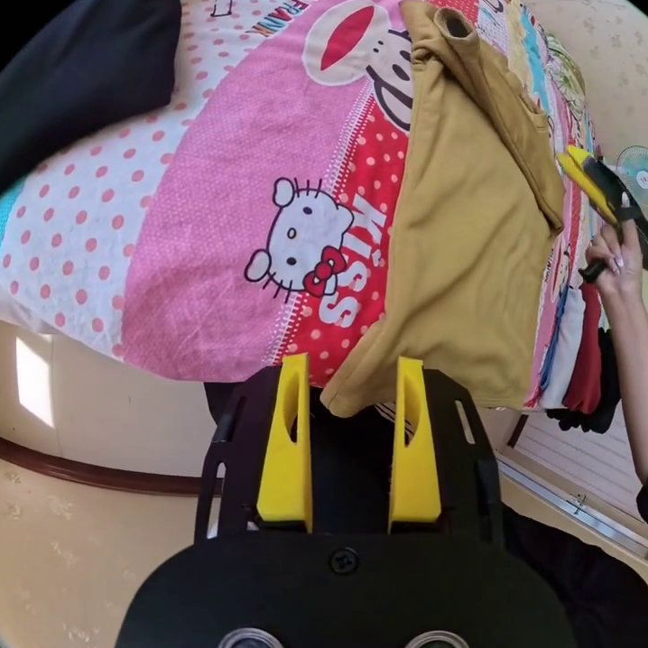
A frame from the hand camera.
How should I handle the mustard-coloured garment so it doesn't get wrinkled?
Lay it flat, smooth out the fabric by hand, and fold it neatly.
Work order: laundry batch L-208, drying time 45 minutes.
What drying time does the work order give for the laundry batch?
45 minutes
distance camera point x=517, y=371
It's 377 mm away.
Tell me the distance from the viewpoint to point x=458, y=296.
The depth is 270 mm.
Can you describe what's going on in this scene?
A bed with a colourful cartoon-print cover has clothes laid out on it, including a mustard-coloured garment and a dark one. A black gripper with yellow fingers is in the foreground, and a person's hand at the right holds a similar black and yellow device. More clothes hang over the edge of the bed on the right.
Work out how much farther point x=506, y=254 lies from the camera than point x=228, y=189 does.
That's about 166 mm.
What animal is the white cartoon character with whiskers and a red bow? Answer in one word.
Cat
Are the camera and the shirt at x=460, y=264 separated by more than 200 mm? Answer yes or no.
Yes.
